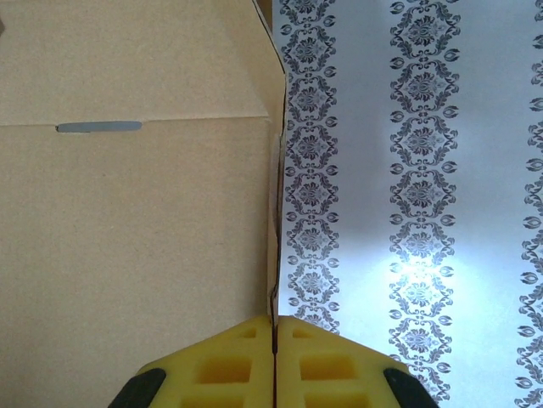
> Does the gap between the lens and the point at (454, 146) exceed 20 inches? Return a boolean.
False
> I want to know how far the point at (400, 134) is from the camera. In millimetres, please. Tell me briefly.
The z-distance from the camera to the point at (400, 134) is 384 millimetres.
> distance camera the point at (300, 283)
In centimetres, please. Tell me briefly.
The point at (300, 283) appears at a camera distance of 45.4 centimetres.
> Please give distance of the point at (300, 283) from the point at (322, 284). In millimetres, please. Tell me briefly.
Taking depth into account, the point at (300, 283) and the point at (322, 284) are 31 millimetres apart.
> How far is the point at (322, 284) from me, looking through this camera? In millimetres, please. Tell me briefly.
The distance from the camera to the point at (322, 284) is 442 millimetres.
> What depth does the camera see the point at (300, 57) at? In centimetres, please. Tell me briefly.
From the lens, the point at (300, 57) is about 41.6 centimetres away.
